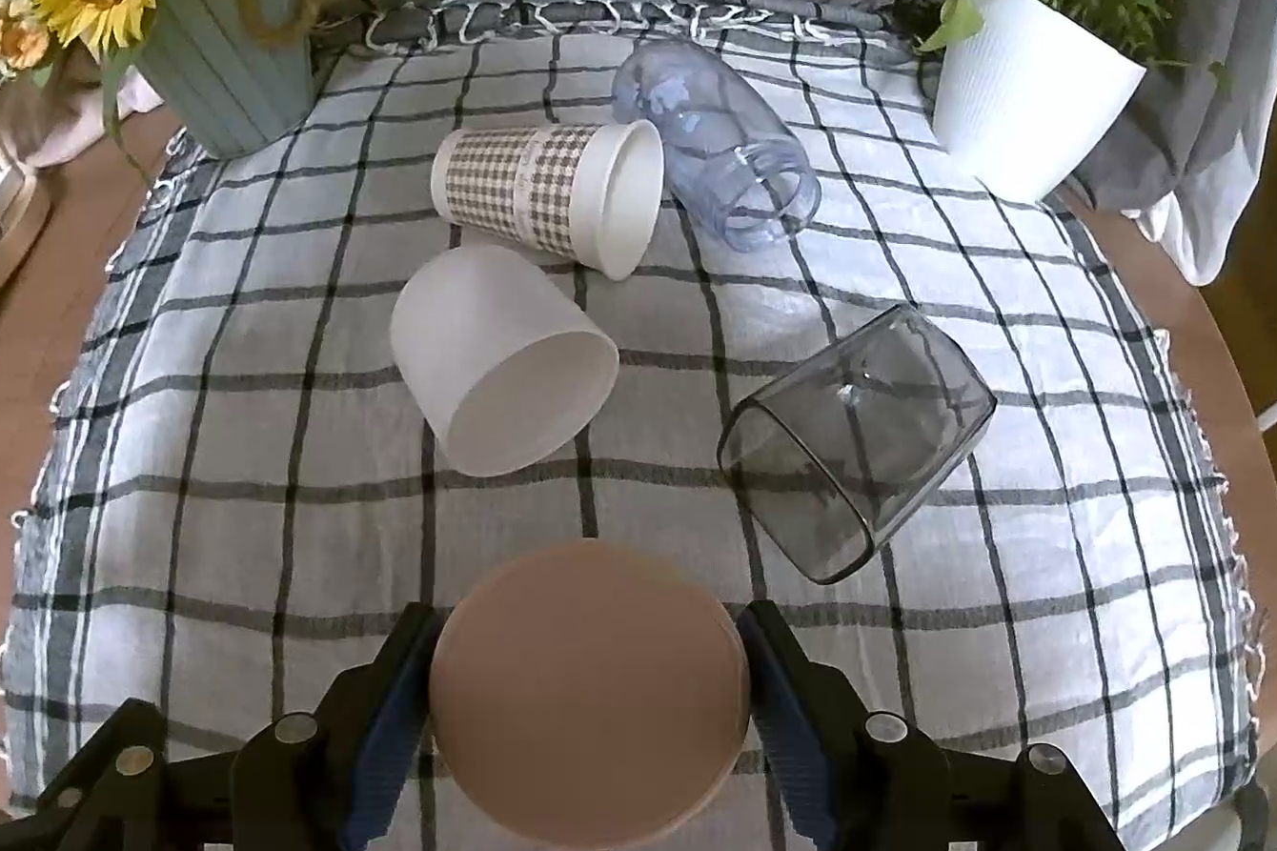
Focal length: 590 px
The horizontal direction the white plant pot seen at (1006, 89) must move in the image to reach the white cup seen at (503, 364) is left.
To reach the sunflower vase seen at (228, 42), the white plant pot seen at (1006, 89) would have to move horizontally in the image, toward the left.
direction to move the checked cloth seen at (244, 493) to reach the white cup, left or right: right
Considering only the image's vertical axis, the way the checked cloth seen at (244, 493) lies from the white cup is down.
